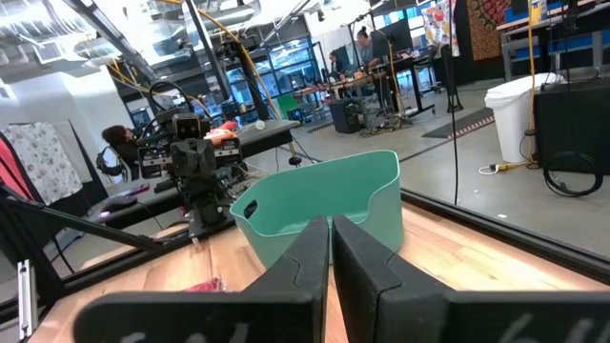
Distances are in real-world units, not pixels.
point x=515, y=213 → point x=320, y=118 length	4.16 m
point x=566, y=167 depth from viewpoint	1.92 m
point-to-point distance point x=511, y=191–point x=254, y=99	1.74 m
direct distance point x=548, y=216–point x=575, y=88	0.80 m
